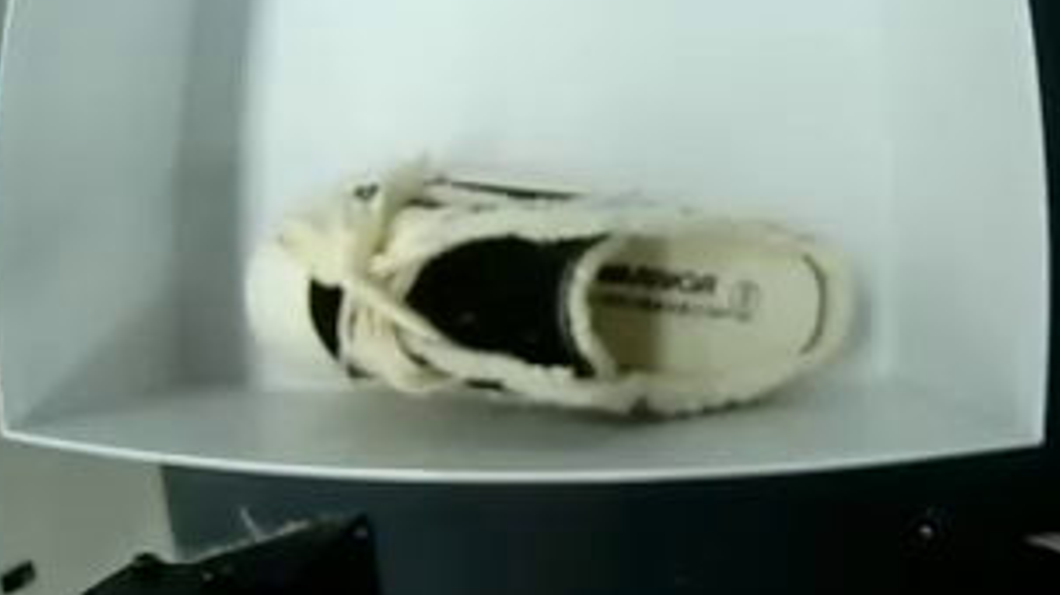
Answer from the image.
If you stood in front of the camera, facing it, which way, left or right, would you turn your head to look straight at the printed insole? Return JSON.
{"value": "left"}
Should I advise someone starting from the printed insole to search to the right in the image for the shoe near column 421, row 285? Return JSON.
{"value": "no"}
